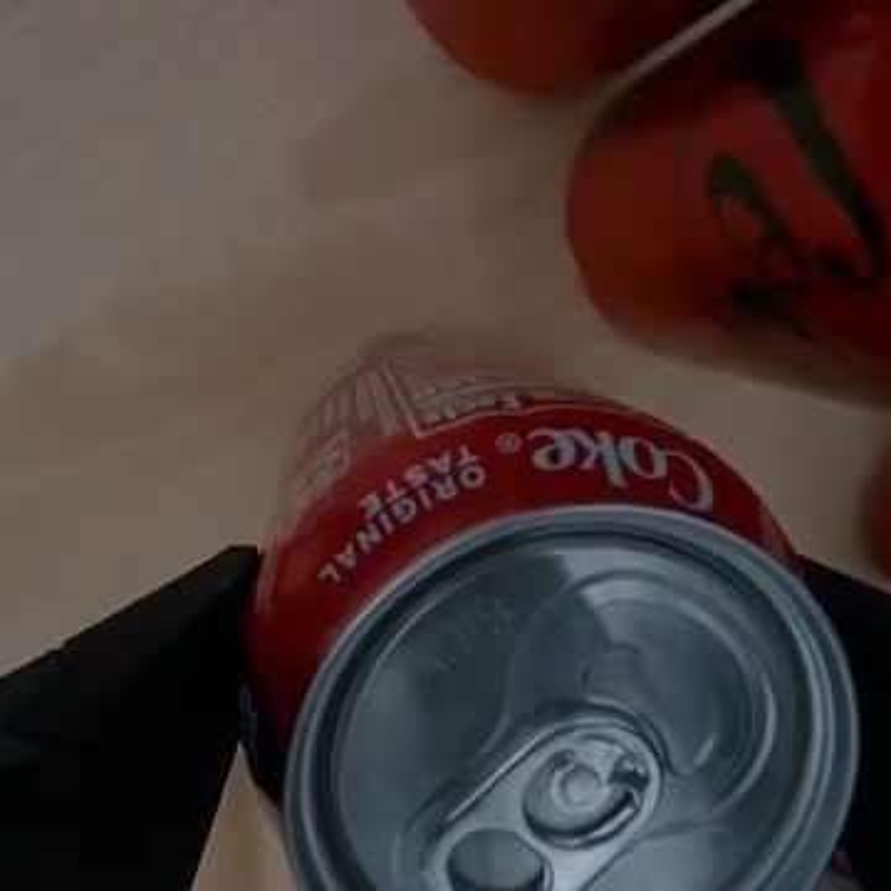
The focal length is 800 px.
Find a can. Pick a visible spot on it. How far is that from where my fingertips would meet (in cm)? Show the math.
Where the fingertips would meet: at (515, 593), depth ≈ 11.0 cm
Can: at (553, 701), depth ≈ 7.6 cm
Forward = object depth - fingertip depth = 7.6 - 11.0 = -3.4 cm
Right of the fingertips ≈ 0.1 cm
Down from the fingertips ≈ 0.5 cm
Straight-line distance = √(forward² + right² + down²) = √((-3.4)² + 0.1² + 0.5²) = 3.4 cm
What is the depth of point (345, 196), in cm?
17.3
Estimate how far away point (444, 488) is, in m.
0.079
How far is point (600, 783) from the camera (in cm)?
7.6
